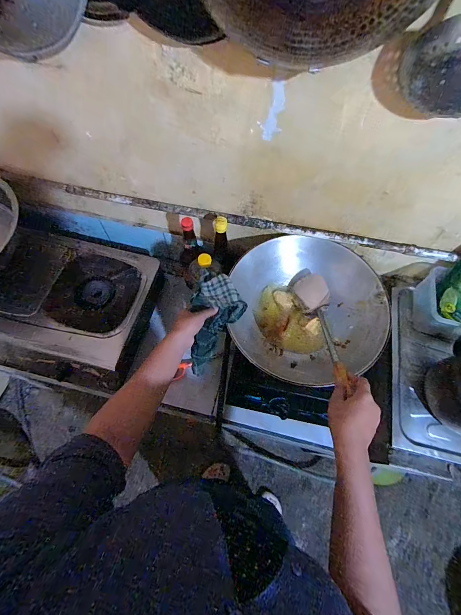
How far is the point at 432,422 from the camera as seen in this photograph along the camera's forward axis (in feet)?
2.149

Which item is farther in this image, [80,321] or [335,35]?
[80,321]

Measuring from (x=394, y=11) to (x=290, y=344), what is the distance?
58.4 cm

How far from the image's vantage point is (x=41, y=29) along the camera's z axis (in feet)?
1.438

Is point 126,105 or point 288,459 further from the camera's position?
point 288,459

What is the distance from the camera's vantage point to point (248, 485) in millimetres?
1287

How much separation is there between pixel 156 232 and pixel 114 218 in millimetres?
124

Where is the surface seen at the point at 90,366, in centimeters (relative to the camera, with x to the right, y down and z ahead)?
(-36.2, 15.4, 76.9)

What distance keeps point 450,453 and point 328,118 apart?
0.725 metres

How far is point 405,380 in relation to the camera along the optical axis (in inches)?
27.51

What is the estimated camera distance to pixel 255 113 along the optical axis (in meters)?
0.541

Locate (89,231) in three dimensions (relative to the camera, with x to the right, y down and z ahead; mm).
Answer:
(-458, -246, 961)

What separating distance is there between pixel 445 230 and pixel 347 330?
1.015 feet

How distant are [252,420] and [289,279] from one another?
15.79 inches

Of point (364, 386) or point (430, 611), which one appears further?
point (430, 611)

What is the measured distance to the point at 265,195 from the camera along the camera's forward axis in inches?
27.60

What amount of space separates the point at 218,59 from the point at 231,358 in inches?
24.34

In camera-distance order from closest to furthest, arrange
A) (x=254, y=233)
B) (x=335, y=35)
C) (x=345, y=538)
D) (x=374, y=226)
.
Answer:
(x=335, y=35) → (x=345, y=538) → (x=374, y=226) → (x=254, y=233)

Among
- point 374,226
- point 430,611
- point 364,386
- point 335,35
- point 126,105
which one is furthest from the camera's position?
point 430,611

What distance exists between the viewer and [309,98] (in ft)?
1.651

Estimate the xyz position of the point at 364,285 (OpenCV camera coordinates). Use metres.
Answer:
(0.333, -0.055, 0.739)

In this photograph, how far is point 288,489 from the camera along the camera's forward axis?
125.4 cm
